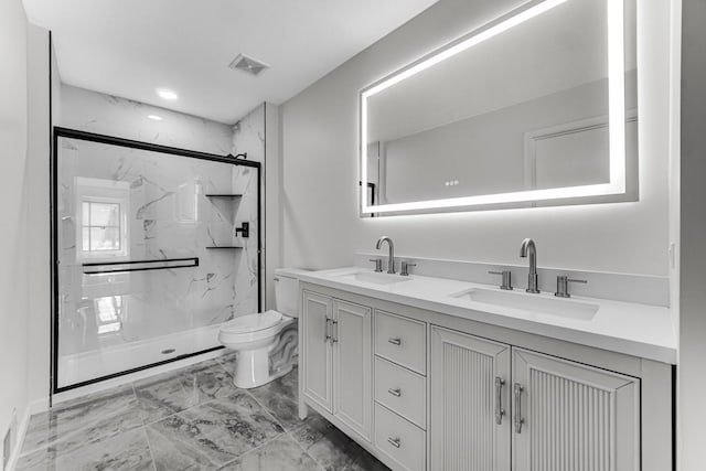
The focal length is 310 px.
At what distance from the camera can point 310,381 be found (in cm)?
177

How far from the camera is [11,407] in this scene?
1.51m

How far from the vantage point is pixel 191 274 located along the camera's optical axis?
10.5ft

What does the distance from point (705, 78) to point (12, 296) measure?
267 centimetres

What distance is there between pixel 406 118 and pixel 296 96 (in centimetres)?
137

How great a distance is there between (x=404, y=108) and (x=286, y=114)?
1486mm

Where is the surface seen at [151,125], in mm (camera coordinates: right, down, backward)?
(-2020, -1107, -3090)

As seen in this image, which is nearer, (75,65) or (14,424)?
(14,424)

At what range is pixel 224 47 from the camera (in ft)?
7.12

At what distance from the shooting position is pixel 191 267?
320 cm

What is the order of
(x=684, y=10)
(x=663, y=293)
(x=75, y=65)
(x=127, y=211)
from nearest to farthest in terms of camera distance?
1. (x=684, y=10)
2. (x=663, y=293)
3. (x=75, y=65)
4. (x=127, y=211)

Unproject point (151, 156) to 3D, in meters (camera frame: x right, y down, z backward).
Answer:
(-1.89, -0.74, -2.89)

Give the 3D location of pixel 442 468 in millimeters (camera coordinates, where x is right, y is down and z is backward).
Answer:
(328, 848, -1122)

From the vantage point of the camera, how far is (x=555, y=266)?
4.30ft

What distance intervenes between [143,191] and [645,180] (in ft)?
11.6

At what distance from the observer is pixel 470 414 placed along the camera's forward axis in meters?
1.04

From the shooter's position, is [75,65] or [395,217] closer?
[395,217]

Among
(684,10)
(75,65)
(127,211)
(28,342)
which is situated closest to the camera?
(684,10)

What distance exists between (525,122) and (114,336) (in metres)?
3.50

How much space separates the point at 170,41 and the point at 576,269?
2728mm

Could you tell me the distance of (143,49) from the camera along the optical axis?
216cm

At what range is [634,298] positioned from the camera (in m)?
1.09
